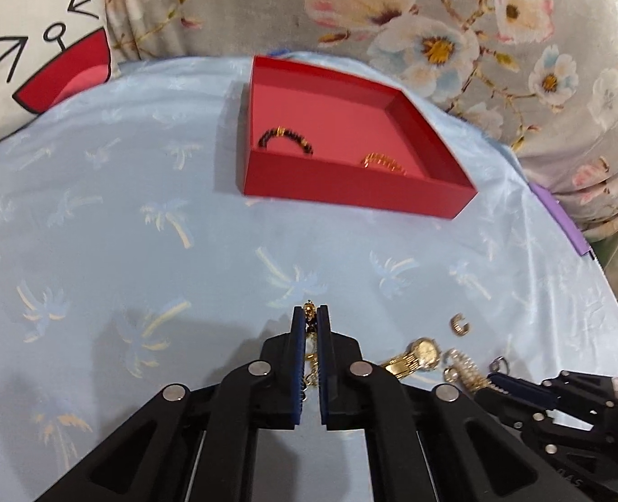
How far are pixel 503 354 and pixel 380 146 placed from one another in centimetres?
28.6

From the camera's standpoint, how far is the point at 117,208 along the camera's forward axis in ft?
0.575

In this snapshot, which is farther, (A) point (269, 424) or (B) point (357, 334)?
(B) point (357, 334)

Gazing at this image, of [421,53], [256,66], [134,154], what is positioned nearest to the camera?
[134,154]

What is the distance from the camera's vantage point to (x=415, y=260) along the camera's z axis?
23.1cm

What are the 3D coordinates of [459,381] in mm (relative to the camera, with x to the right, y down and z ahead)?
(105, 93, 160)

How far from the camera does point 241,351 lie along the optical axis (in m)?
0.141

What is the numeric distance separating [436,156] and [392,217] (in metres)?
0.137

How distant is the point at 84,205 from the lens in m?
0.166

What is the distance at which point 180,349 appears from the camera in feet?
0.429

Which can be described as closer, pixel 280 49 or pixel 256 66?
pixel 256 66

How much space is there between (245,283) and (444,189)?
209 mm

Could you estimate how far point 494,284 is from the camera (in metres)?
0.244

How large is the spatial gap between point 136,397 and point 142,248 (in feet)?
0.320

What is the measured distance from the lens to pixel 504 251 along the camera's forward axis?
0.969 ft

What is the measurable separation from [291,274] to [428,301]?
11.0cm

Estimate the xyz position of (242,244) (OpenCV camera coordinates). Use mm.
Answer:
(-46, -5, 190)

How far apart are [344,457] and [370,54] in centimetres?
56.9

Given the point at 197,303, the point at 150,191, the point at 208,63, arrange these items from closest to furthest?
the point at 197,303 → the point at 150,191 → the point at 208,63

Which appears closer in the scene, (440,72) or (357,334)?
(357,334)

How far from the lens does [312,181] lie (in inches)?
8.73

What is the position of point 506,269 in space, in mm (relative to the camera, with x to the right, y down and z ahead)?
(235, 24, 271)

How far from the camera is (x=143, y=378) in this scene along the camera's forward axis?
0.113 meters
